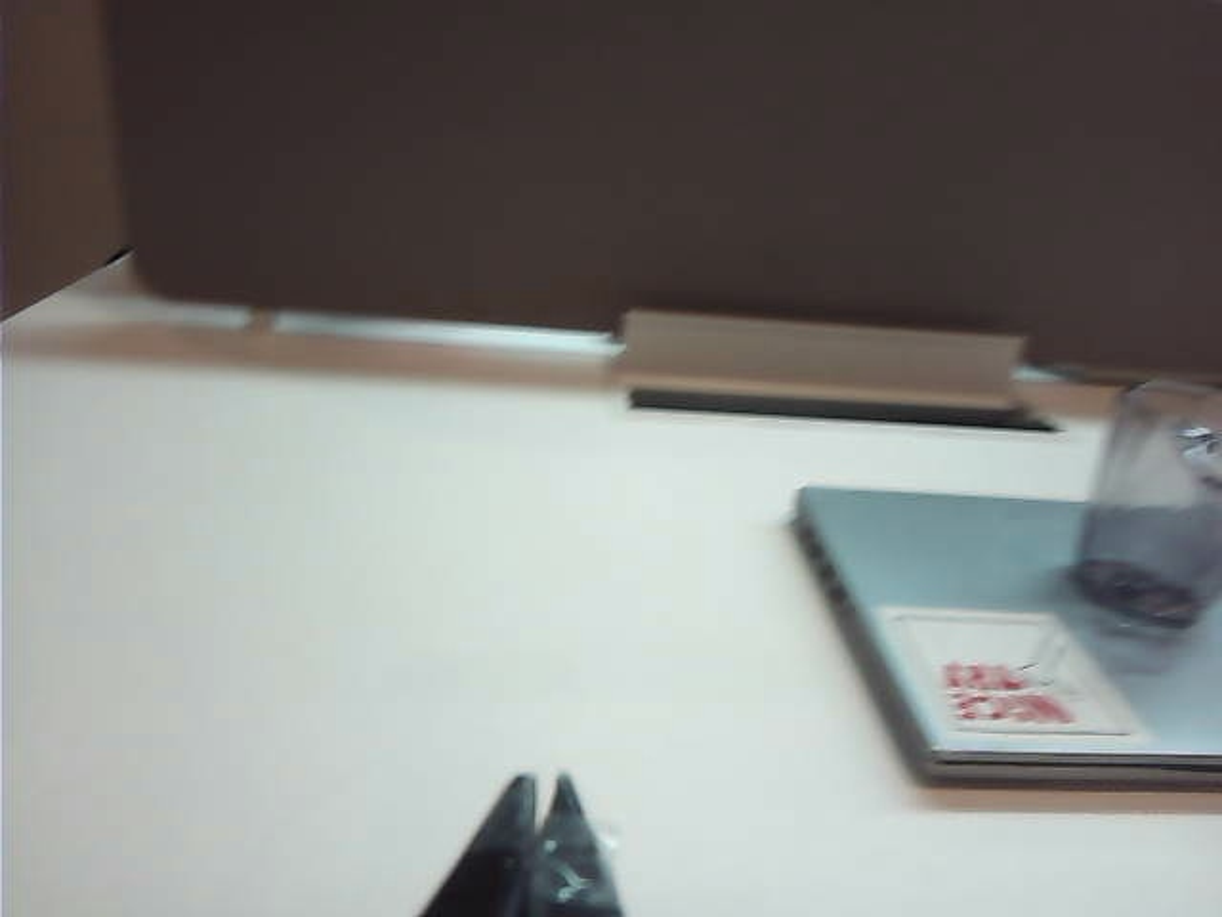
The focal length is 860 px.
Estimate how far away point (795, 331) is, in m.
0.771
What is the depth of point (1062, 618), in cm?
43.4
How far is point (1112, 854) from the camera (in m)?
0.326
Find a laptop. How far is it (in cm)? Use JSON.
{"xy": [955, 554], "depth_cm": 48.1}
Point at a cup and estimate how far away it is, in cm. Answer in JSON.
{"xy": [1150, 505], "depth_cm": 42.0}
